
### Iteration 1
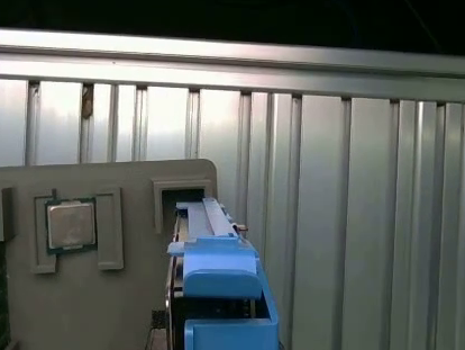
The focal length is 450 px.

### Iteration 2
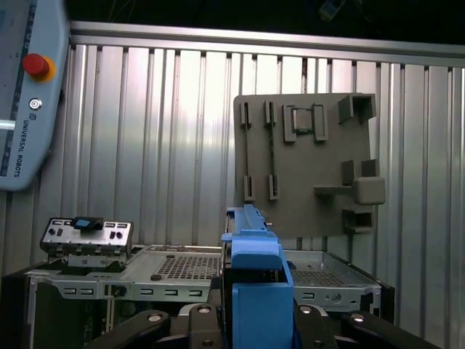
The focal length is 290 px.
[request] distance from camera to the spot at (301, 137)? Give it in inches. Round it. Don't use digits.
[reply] Seventeen inches
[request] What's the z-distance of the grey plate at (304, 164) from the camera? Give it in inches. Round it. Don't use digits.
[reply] Seventeen inches
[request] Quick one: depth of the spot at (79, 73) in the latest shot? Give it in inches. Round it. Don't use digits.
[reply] Seventeen inches
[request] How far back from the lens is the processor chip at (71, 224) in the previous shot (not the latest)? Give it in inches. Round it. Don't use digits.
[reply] Twelve inches
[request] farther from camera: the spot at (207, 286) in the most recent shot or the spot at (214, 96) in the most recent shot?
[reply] The spot at (214, 96) in the most recent shot
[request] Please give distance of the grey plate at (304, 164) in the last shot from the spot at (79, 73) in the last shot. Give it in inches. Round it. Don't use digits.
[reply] Fifteen inches
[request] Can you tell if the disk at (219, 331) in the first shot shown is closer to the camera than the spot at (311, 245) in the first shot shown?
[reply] Yes
